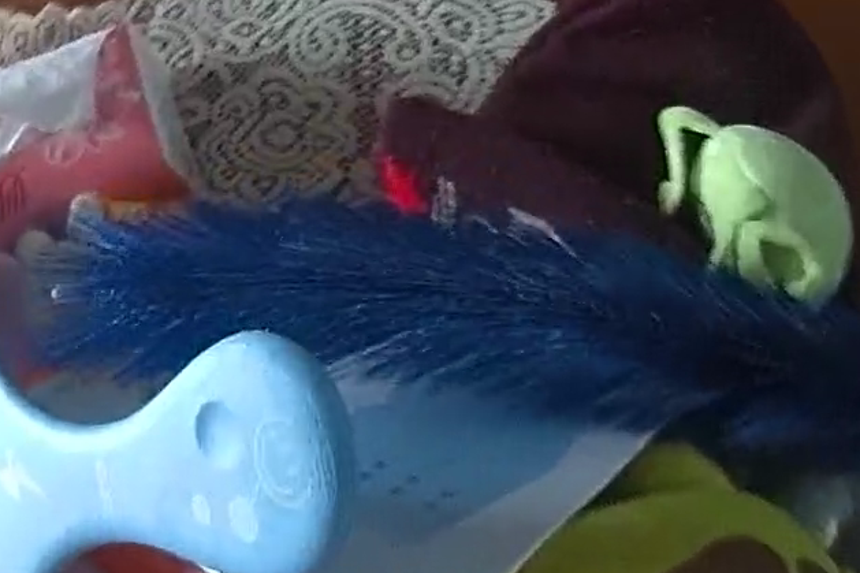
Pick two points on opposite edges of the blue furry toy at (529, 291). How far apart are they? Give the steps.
Actual size ~ 5.3 cm
Opposite edges: (511, 408), (540, 227)
Apparent size = sqrt((540 - 511)**2 + (408 - 227)**2) = 183 px
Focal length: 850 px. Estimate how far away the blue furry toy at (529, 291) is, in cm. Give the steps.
Distance from the camera = focal length * actual size / apparent size = 850 * 5.3 / 183 = 24.6 cm
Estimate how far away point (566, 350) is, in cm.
22.7
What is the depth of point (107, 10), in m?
0.417
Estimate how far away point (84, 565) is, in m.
0.293
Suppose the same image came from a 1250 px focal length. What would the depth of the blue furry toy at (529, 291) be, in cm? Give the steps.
Distance from the camera = focal length * actual size / apparent size = 1250 * 5.3 / 183 = 36.2 cm
